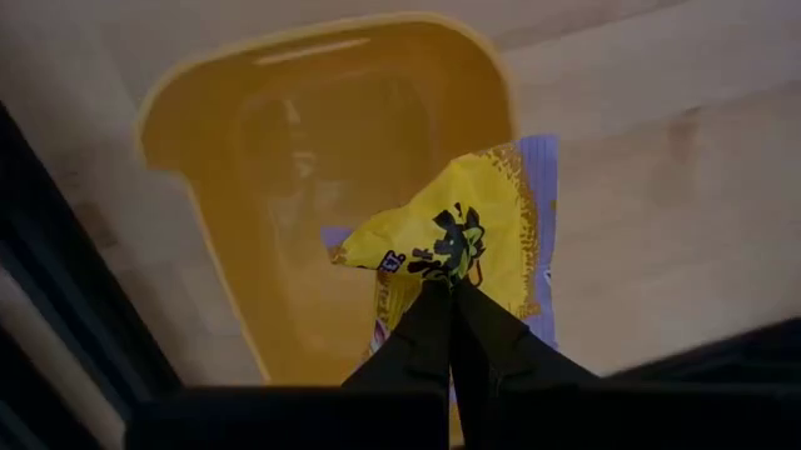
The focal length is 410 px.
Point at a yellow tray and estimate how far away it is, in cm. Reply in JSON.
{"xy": [307, 125], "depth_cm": 16.6}
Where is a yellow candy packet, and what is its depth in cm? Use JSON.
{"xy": [459, 235], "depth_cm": 9.8}
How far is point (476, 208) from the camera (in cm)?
10.2
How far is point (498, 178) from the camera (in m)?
0.104
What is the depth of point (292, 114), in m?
0.164
